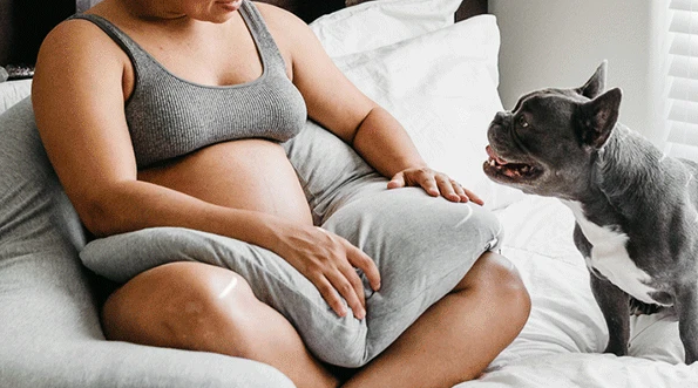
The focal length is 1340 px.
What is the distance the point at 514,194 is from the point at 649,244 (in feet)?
2.97

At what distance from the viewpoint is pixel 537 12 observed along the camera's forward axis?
10.7 ft

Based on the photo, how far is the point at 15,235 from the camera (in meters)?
1.93

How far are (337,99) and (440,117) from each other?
1.35 ft

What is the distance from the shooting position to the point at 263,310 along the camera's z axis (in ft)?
5.67

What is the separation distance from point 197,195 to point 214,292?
0.35 metres

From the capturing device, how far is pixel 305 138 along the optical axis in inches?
88.1

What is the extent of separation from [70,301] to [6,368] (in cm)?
24

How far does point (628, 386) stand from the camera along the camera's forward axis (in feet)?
5.69

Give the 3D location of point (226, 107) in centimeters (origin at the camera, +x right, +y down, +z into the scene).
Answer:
(-19, -13, 207)

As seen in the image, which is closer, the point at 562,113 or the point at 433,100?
the point at 562,113

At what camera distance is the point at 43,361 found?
1.60 meters

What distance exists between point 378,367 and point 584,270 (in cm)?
65

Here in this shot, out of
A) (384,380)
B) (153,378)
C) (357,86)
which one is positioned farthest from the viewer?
(357,86)

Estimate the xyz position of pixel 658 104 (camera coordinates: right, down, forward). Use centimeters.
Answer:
(72, -21, 308)

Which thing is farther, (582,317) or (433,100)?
(433,100)

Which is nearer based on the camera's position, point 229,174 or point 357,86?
point 229,174

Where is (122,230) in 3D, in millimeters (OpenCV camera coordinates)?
(-316, 50, 1874)

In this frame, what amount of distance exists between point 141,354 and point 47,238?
41 centimetres

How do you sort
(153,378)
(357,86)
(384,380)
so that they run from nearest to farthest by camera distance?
1. (153,378)
2. (384,380)
3. (357,86)

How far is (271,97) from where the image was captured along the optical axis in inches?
83.6

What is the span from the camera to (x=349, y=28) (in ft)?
9.24

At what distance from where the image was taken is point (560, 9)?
320 centimetres
